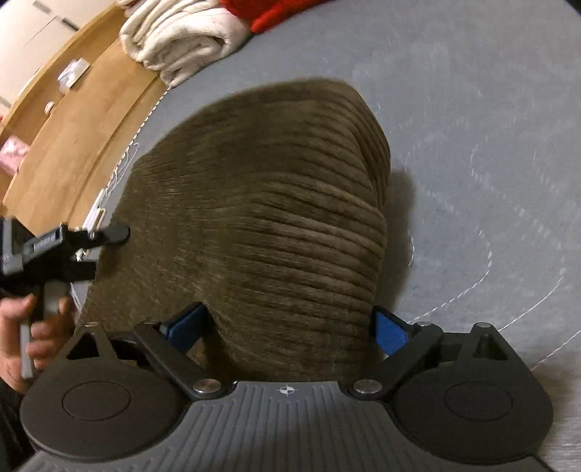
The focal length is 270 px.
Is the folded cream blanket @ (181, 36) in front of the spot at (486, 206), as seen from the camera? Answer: no
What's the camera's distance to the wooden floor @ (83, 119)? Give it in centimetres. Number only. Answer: 80.0
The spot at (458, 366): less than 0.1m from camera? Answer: yes
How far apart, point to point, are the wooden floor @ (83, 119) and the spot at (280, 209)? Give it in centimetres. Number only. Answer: 120.7
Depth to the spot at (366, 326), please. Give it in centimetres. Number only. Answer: 12.2
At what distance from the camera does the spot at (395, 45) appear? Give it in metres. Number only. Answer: 0.299
